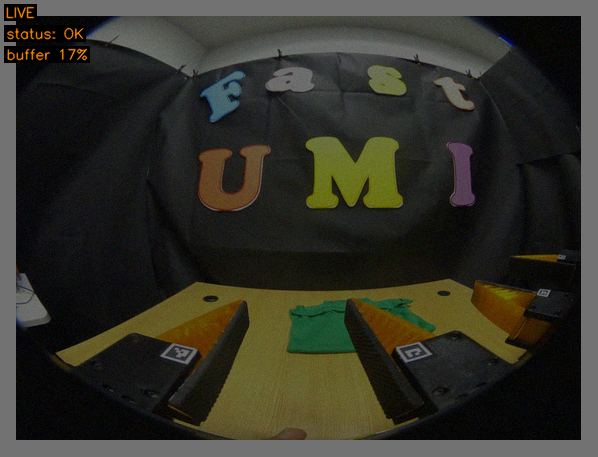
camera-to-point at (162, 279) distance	68.0 cm
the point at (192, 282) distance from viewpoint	70.6 cm
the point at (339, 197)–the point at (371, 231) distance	17.9 cm
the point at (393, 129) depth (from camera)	60.9 cm
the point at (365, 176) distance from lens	63.1 cm
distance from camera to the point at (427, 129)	58.1 cm
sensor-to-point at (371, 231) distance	63.5 cm
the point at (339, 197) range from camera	64.8 cm
